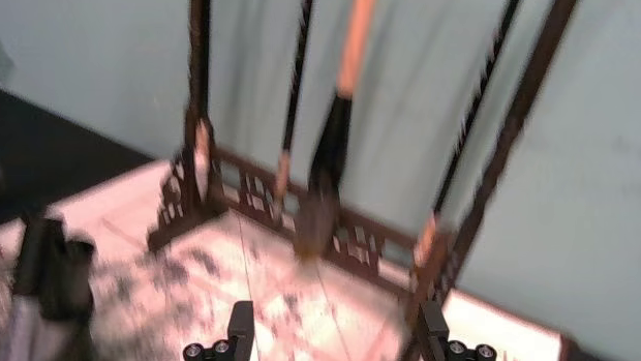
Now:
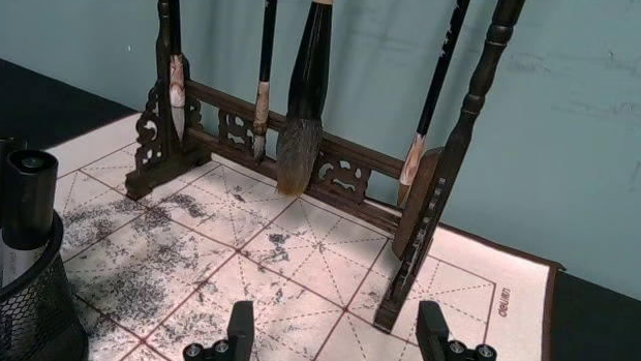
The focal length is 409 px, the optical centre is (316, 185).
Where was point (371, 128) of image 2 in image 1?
[386, 195]
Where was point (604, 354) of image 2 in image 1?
out of view
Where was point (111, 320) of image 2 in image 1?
out of view
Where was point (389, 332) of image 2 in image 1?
out of view
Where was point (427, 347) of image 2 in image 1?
on the gripper
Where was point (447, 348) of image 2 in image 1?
on the gripper
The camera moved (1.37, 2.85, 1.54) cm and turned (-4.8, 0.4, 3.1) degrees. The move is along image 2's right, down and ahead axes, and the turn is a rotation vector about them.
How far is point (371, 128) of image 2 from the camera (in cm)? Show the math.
Match in image 1: (386, 195)
Lens distortion: small
Corrected for the turn = (386, 195) rotated by (4.8, -0.4, -3.1) degrees = (383, 157)
Disparity in y = 157 - 128 = 29 px
Pixels from centre = 157 - 185 = -28 px
Depth = (focal length * move down - pixels from centre * move ahead) / disparity = (409 * 2.85 - (-28) * 1.54) / 29 = (1165.65 - (-43.12)) / 29 = 1208.77 / 29 = 41.7 cm
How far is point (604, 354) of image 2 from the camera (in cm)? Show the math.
Match in image 1: out of view, so can't triangulate
Depth ≈ 30.3 cm
